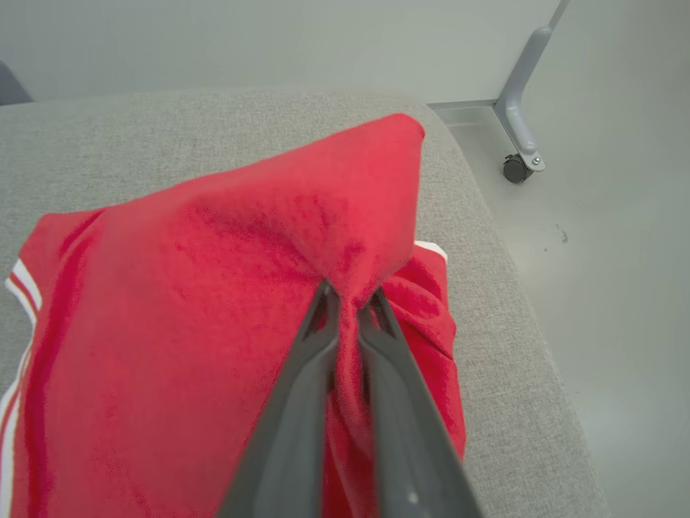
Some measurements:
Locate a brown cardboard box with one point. No brown cardboard box in view.
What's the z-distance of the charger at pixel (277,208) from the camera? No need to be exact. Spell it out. Not visible.
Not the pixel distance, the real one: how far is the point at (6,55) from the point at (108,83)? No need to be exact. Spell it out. One hundred forty-four millimetres.
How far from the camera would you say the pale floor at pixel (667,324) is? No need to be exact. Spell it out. Five hundred seventy-five millimetres.
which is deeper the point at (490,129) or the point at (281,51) The point at (490,129).
